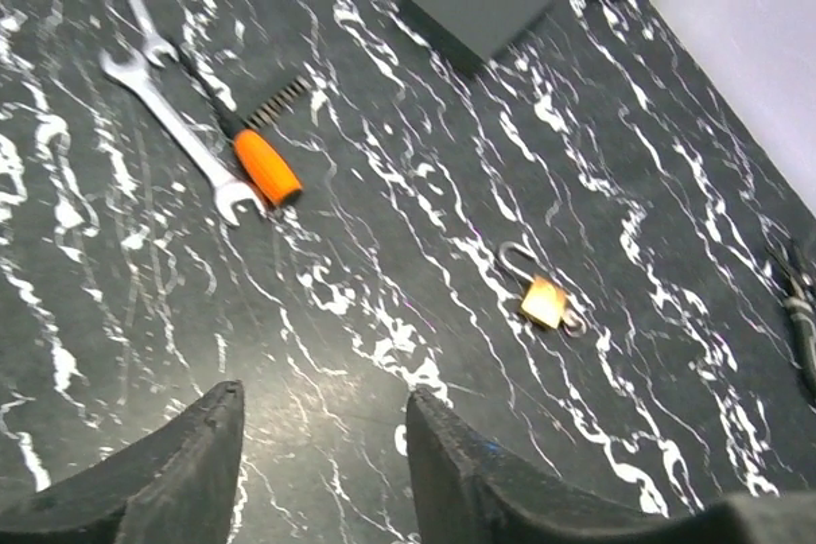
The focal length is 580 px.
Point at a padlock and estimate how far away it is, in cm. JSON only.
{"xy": [546, 309], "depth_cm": 46.3}
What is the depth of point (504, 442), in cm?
42.4
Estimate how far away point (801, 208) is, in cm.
60.2
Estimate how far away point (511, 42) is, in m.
0.58
